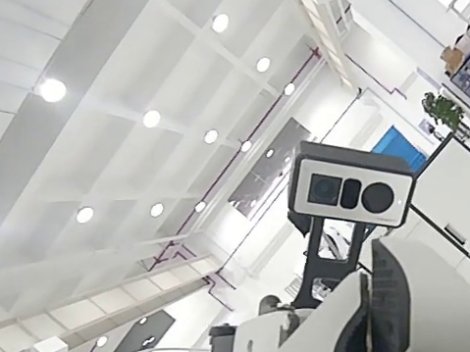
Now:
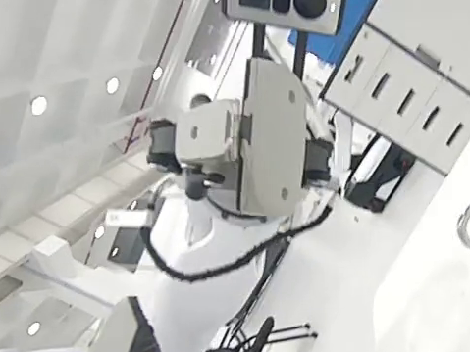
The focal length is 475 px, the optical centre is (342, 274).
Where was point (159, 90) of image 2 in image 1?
[198, 221]
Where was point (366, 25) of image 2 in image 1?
hidden
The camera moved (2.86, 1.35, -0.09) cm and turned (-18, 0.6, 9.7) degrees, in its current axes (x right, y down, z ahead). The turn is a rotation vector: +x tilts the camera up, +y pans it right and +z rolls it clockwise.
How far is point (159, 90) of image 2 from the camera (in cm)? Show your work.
Match in image 1: (198, 221)
Lens distortion: small
With the camera's turn undone = (198, 221) rotated by (18, -0.6, -9.7) degrees = (160, 88)
Shift in y = 88 - 90 = -2 px, too small to triangulate
Depth ~ 566.3 cm
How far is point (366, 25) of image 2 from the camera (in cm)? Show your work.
Match in image 1: hidden, so can't triangulate
Depth ~ 178.9 cm
